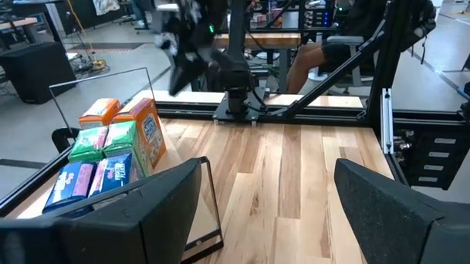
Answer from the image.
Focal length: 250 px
1. How far must the jaws travel forward to reach the level of the orange box at pixel x=140, y=112?
12.5 inches
2. What's the range from the camera to the blue cereal box at pixel x=71, y=187?
10.9 inches
3. What's the horizontal offset of the orange box at pixel x=140, y=112 from the tool tip in this view?
left 7.8 inches
4. Before grasping the blue cereal box at pixel x=71, y=187, what lateral and vertical alignment move is needed?
left 8.2 inches, down 4.1 inches
